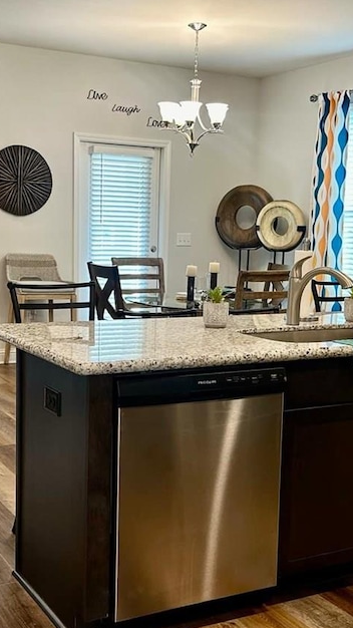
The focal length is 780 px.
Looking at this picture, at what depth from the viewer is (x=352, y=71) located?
711 centimetres

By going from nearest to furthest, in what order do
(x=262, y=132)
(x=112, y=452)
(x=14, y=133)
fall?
(x=112, y=452) → (x=14, y=133) → (x=262, y=132)

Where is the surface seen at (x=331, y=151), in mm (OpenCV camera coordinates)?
(1411, -1473, 7202)

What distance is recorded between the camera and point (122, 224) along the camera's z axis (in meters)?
7.76

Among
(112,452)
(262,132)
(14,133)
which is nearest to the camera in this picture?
(112,452)

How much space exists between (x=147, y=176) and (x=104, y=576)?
5922 mm

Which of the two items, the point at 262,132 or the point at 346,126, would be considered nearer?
the point at 346,126

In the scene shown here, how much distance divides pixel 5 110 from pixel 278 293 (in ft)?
10.5

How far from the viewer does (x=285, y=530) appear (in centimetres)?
268

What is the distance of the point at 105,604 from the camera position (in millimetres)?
2360

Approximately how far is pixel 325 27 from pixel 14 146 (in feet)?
9.33

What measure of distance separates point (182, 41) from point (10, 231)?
223 cm

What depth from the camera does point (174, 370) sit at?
237 centimetres

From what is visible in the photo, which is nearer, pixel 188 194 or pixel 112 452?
pixel 112 452

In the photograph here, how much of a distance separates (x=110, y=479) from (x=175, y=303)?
445 centimetres

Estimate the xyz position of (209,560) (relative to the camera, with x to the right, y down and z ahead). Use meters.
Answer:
(0.11, 0.80, 2.52)

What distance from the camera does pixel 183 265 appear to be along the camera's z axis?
26.8 feet

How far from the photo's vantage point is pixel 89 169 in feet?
24.6

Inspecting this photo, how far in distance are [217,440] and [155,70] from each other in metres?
5.95

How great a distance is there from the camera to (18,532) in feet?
9.23

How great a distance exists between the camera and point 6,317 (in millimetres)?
7148

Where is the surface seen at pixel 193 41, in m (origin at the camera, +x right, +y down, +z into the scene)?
(0.14, -2.26, 6.60)

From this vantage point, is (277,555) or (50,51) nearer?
(277,555)
